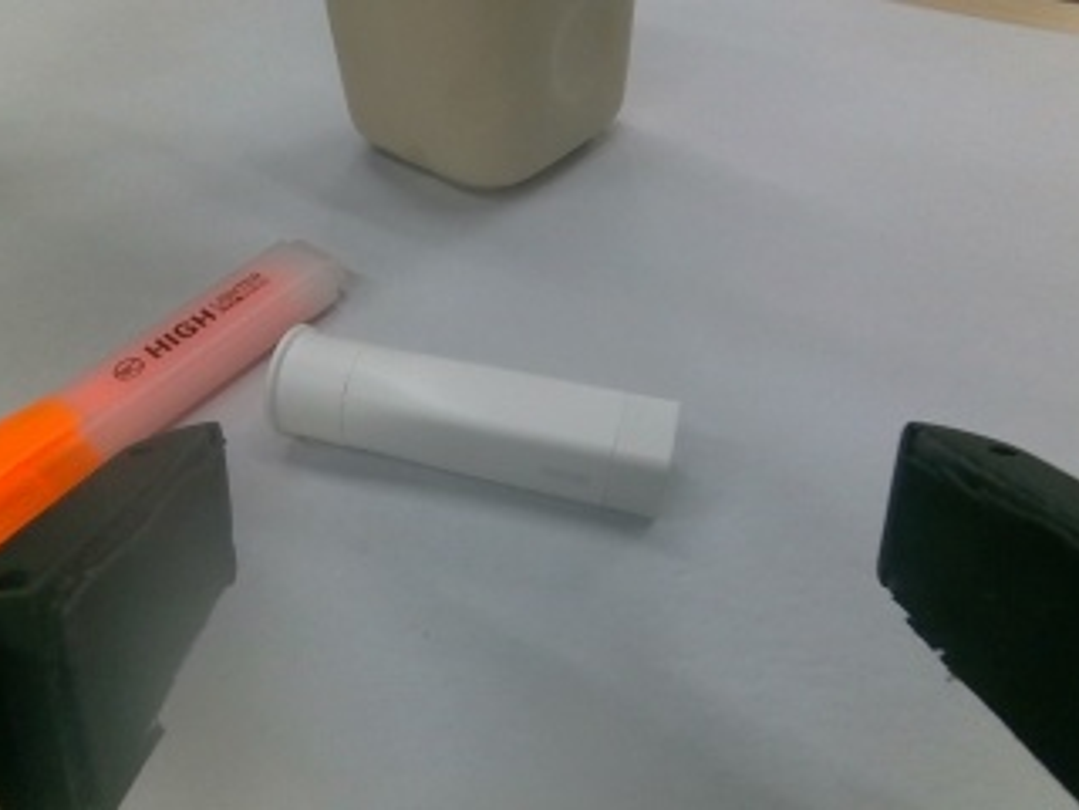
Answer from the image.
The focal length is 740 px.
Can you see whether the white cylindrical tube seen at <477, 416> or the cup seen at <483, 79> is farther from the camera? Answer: The cup.
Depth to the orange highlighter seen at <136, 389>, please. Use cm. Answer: 17.2 centimeters.
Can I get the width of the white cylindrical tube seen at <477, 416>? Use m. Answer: 0.024 meters.
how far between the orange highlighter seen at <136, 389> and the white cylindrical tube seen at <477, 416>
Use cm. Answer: 8.3 centimeters.
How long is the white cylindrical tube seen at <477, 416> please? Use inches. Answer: 3.4 inches.
